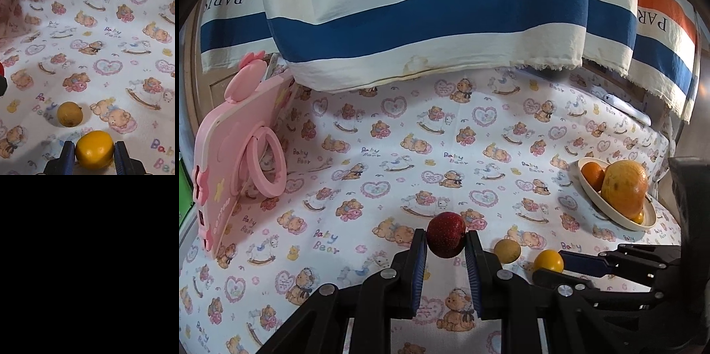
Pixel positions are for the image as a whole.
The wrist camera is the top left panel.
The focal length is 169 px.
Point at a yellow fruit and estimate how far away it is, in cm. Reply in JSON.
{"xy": [94, 150], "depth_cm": 11.3}
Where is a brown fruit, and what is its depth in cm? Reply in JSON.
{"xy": [70, 114], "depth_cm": 14.2}
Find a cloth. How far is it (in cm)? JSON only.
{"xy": [122, 8], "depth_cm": 23.6}
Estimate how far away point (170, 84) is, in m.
0.18
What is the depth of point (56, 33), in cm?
28.1
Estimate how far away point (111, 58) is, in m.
0.22
